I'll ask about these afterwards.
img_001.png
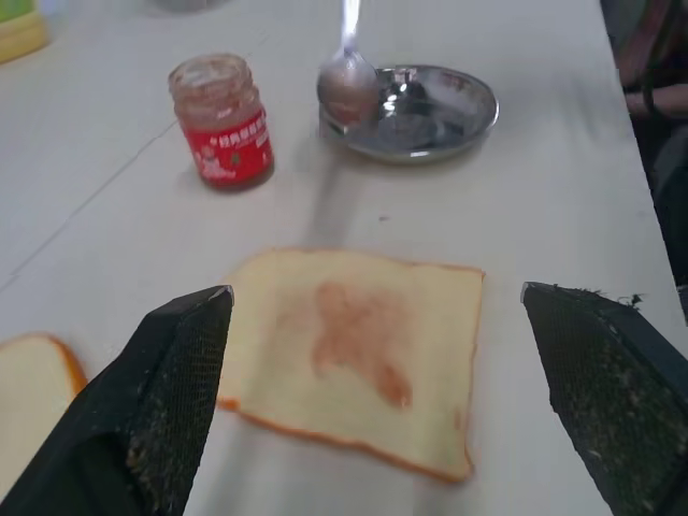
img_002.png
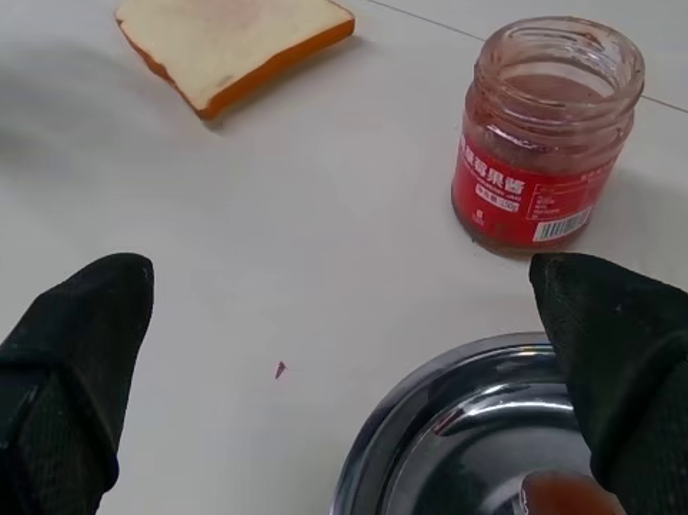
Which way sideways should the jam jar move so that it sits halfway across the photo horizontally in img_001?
Right.
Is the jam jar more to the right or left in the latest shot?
Right.
